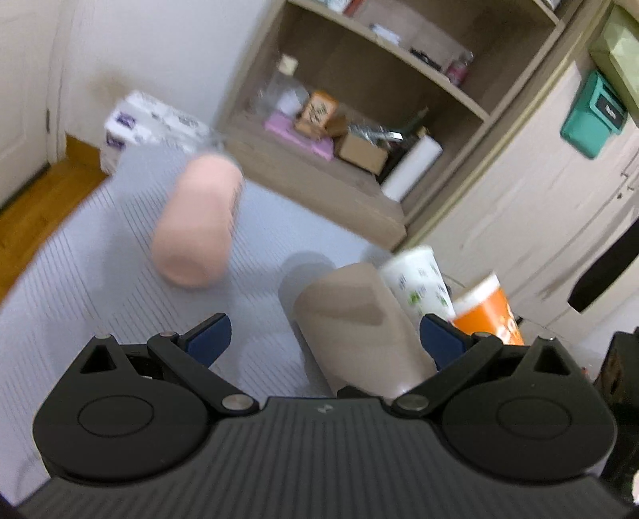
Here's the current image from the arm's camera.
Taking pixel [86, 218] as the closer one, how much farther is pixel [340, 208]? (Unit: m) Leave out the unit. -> 0.460
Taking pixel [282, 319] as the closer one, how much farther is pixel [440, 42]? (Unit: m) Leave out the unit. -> 0.384
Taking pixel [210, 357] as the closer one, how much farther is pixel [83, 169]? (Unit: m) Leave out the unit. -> 0.871
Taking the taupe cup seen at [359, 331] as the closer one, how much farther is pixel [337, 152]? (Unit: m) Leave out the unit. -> 0.514
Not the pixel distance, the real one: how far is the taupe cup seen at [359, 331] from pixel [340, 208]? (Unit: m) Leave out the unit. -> 0.484
